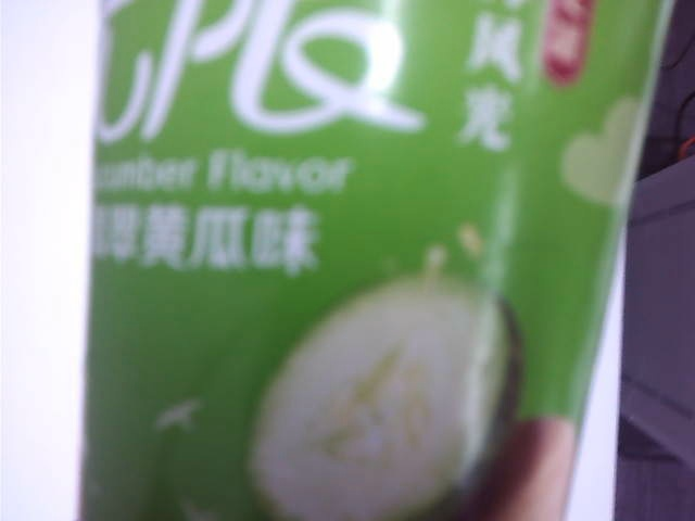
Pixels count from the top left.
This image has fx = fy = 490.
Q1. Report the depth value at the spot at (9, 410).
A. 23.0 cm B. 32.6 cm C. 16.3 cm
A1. B

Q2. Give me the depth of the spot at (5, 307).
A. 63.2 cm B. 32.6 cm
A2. B

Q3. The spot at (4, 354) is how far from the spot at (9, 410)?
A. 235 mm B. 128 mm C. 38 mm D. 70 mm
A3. C

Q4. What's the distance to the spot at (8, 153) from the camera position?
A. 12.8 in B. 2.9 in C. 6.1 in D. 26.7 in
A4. A

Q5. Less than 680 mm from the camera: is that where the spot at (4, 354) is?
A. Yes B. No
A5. A

